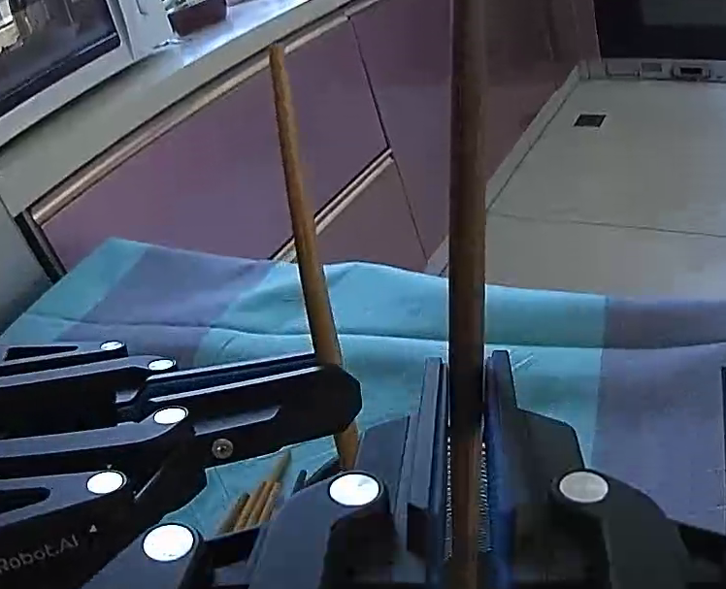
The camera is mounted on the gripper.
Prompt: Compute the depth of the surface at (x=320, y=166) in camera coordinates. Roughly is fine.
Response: 109 centimeters

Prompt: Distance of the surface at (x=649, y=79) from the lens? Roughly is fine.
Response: 210 centimeters

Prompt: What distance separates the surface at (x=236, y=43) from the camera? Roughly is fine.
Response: 88 centimeters

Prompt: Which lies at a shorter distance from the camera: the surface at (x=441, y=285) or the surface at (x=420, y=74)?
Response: the surface at (x=441, y=285)

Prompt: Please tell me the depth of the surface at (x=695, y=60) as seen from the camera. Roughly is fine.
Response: 193 centimeters

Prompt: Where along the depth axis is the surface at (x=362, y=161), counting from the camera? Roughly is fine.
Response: 119 centimeters

